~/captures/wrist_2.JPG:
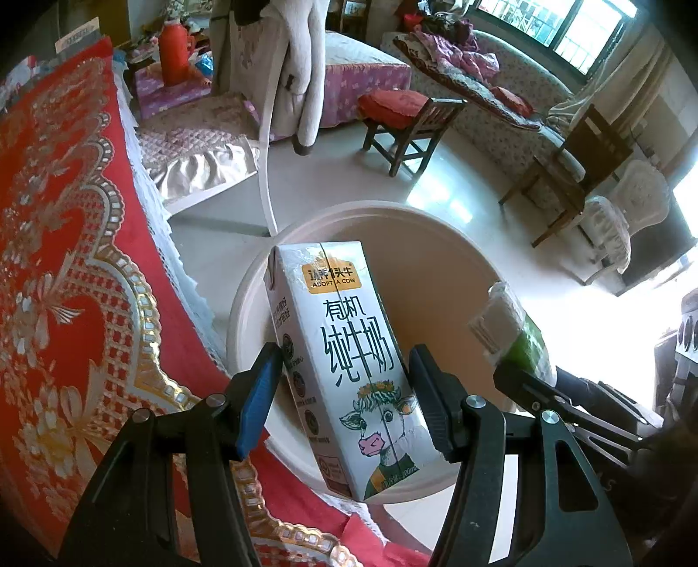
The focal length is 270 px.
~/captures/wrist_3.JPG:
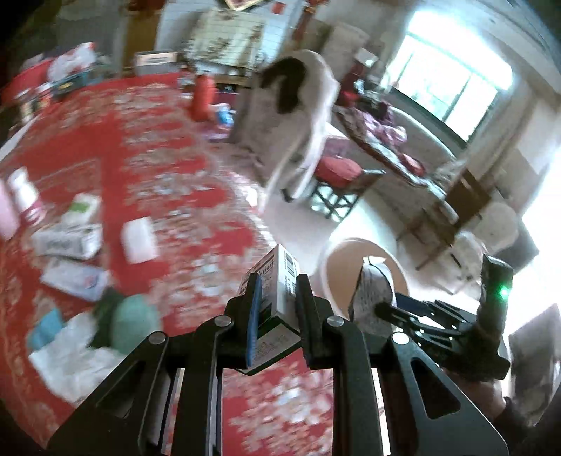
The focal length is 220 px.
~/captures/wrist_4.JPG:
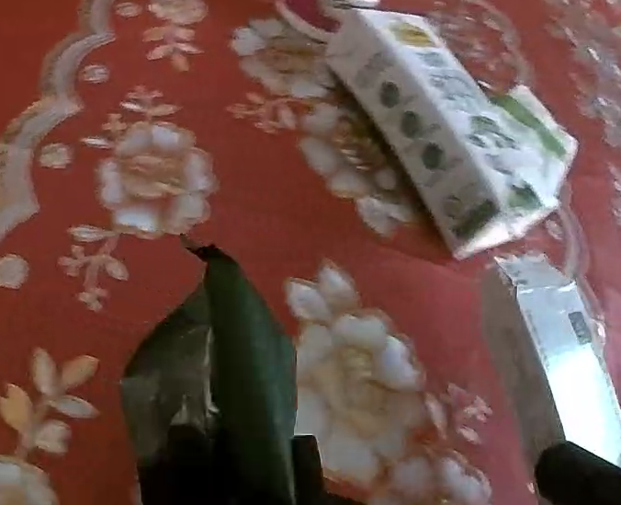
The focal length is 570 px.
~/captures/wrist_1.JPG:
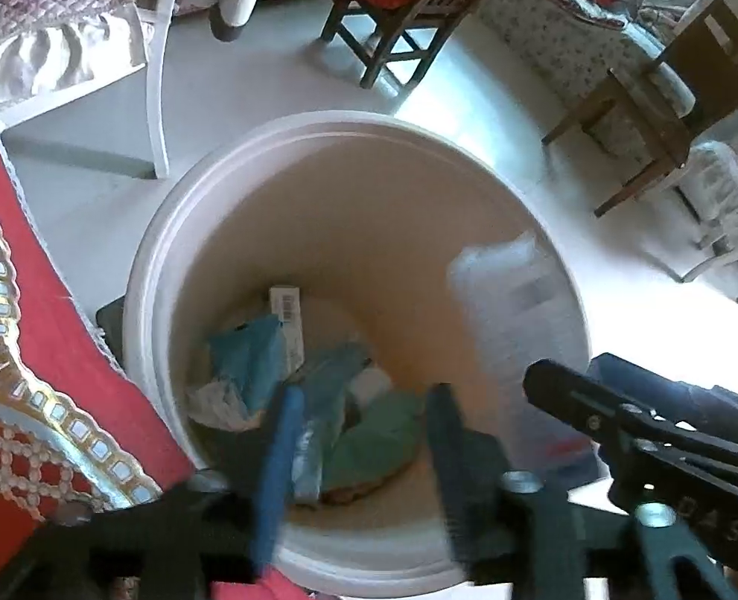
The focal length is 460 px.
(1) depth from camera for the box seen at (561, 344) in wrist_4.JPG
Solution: 16.9 cm
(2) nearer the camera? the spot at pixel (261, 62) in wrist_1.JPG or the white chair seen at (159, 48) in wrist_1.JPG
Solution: the white chair seen at (159, 48) in wrist_1.JPG
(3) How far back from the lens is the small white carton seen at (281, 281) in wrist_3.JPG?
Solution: 11.1 cm
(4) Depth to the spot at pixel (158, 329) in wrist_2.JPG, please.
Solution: 13.4 cm
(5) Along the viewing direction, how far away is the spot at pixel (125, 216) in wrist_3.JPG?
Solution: 29.3 cm
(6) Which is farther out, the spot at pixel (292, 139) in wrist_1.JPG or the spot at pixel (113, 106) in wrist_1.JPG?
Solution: the spot at pixel (113, 106) in wrist_1.JPG
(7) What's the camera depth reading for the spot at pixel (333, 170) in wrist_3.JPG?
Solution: 142.5 cm
